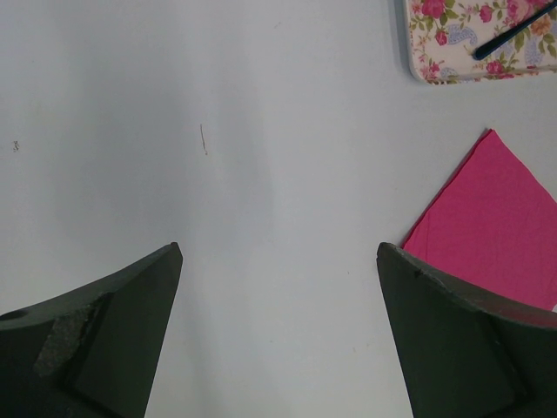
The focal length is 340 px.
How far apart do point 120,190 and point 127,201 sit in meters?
0.011

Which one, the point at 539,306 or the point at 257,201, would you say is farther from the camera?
the point at 539,306

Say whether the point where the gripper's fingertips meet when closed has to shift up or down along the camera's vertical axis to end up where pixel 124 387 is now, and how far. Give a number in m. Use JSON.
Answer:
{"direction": "down", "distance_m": 0.033}

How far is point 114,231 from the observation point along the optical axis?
0.276m

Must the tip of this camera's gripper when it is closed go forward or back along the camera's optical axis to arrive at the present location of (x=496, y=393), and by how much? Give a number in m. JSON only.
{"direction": "back", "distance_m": 0.080}

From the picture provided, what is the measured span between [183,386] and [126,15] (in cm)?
31.4

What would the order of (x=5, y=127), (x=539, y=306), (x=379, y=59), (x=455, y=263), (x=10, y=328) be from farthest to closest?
(x=539, y=306), (x=455, y=263), (x=379, y=59), (x=5, y=127), (x=10, y=328)

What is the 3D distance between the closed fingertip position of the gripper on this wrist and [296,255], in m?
0.165

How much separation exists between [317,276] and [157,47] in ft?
0.784

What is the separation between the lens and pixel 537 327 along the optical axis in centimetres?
6.0

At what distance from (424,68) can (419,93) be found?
2.4cm

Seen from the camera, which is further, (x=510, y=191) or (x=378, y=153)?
(x=510, y=191)

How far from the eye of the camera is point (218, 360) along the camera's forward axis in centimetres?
30.6

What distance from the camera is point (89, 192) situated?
0.269 meters

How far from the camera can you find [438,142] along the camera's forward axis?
1.094 feet

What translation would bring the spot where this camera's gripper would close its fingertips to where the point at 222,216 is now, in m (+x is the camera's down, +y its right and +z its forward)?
(-0.013, -0.049, 0.145)

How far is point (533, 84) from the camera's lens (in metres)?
0.351

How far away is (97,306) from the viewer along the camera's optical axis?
0.274ft

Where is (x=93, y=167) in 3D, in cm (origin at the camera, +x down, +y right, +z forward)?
(-3.5, -15.0, 26.8)

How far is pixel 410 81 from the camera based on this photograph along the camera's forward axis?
32.1cm

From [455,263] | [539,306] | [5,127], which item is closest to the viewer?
[5,127]

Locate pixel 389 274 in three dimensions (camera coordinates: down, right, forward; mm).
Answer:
(25, 43, 135)

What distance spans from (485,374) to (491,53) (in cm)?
36.4

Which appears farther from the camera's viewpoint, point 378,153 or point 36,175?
point 378,153

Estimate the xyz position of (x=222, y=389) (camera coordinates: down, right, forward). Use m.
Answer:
(0.164, -0.054, 0.310)

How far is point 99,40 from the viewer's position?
0.854 ft
